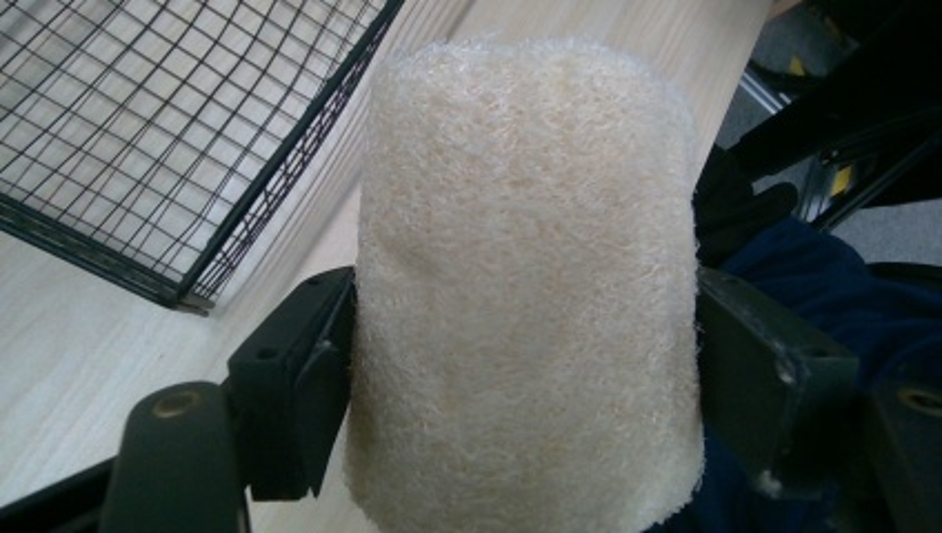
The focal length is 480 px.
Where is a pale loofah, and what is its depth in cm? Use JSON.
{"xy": [525, 411], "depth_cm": 7.3}
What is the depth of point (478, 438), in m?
0.074
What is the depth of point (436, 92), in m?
0.075
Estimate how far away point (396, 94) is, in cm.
7.8
